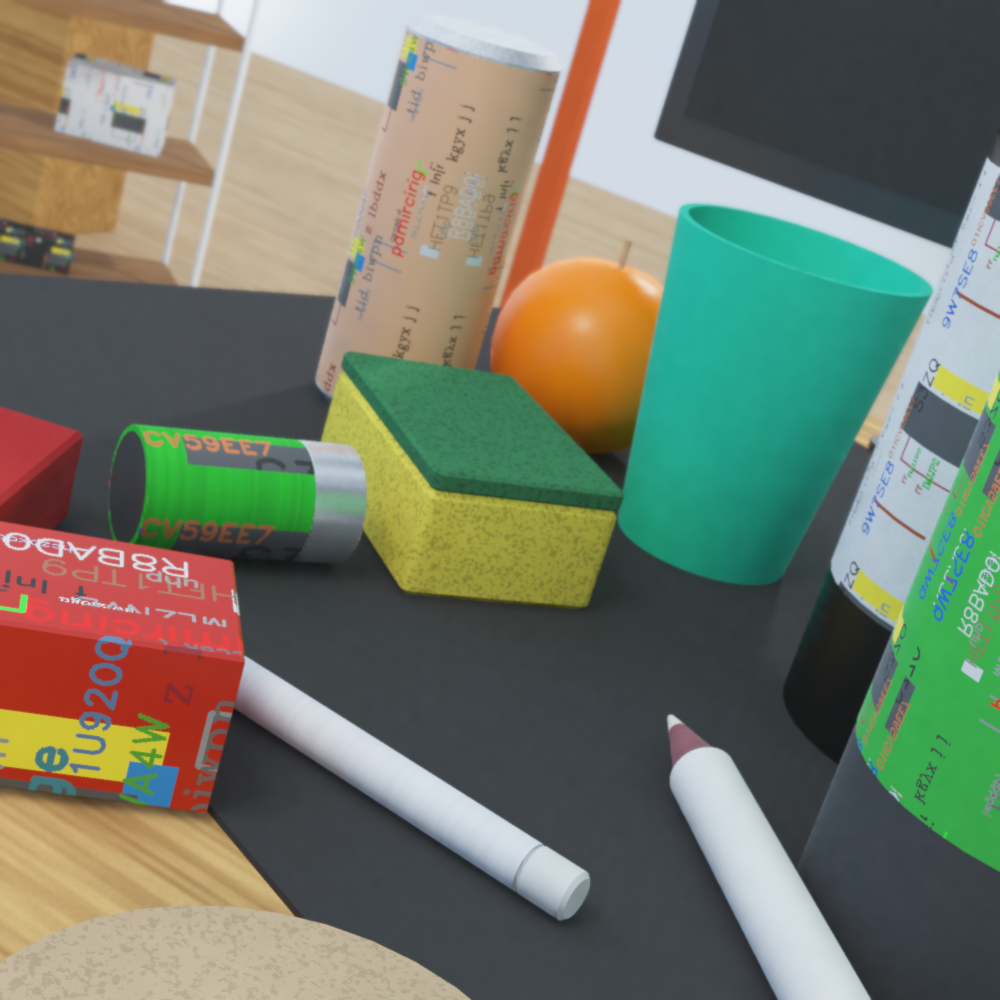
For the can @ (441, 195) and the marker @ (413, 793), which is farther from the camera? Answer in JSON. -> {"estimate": "can"}
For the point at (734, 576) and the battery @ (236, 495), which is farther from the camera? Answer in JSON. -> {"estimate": "point at (734, 576)"}
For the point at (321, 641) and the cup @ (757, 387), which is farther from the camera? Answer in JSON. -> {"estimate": "cup @ (757, 387)"}
